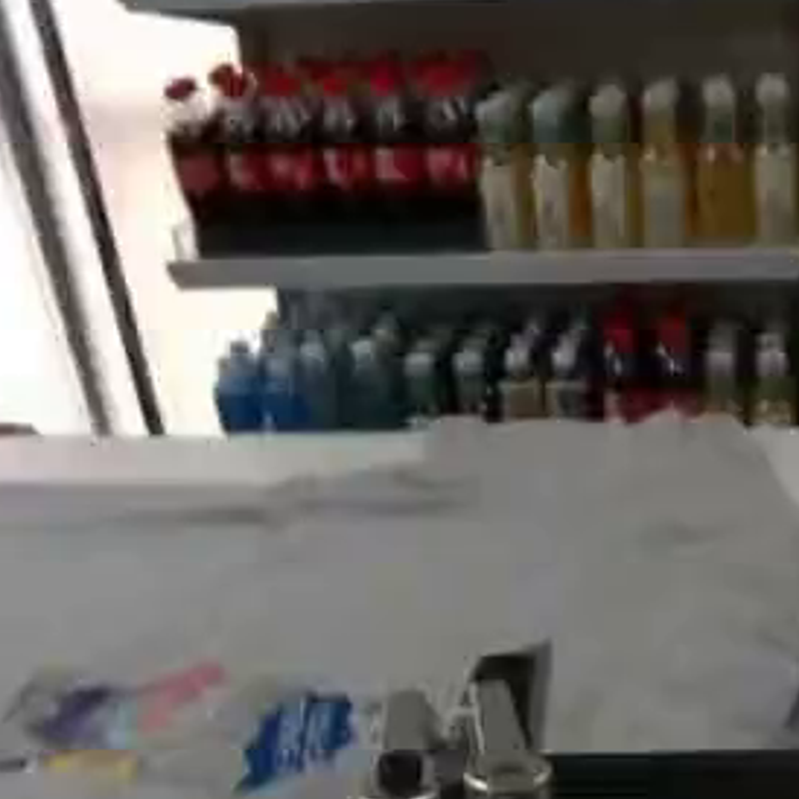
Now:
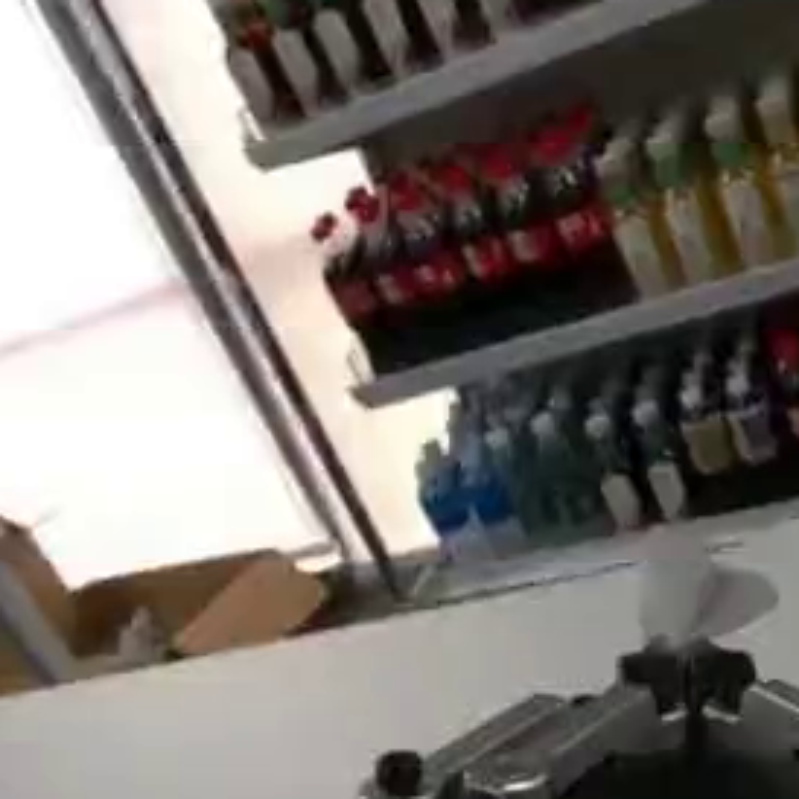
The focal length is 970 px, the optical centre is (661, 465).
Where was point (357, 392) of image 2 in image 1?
[175, 268]
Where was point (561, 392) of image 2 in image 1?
[388, 323]
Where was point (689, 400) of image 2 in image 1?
[514, 361]
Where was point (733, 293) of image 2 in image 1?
[579, 268]
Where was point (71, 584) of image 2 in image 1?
out of view
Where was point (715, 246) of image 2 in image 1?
[574, 219]
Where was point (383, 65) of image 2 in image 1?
out of view
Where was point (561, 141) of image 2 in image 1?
[446, 80]
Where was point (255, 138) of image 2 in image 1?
out of view
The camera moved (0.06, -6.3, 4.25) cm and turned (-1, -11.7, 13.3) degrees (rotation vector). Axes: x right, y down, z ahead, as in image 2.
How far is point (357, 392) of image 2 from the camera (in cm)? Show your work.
Match in image 1: (175, 268)
Lens distortion: small
With the camera's turn undone = (175, 268) rotated by (1, 11.7, -13.3) degrees = (370, 353)
Parallax in y = 353 - 392 = -39 px
Pixels from centre = 353 - 465 = -112 px
Depth = (focal length * move down - pixels from centre * move ahead) / parallax = (970 * (-6.3) - (-112) * 4.25) / (-39) = (-6111 - (-476)) / (-39) = -5635 / (-39) = 144.5 cm
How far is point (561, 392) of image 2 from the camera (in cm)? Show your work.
Match in image 1: (388, 323)
Lens distortion: small
With the camera's turn undone = (388, 323) rotated by (1, 11.7, -13.3) degrees = (565, 353)
Parallax in y = 353 - 392 = -39 px
Pixels from centre = 353 - 465 = -112 px
Depth = (focal length * move down - pixels from centre * move ahead) / parallax = (970 * (-6.3) - (-112) * 4.25) / (-39) = (-6111 - (-476)) / (-39) = -5635 / (-39) = 144.5 cm
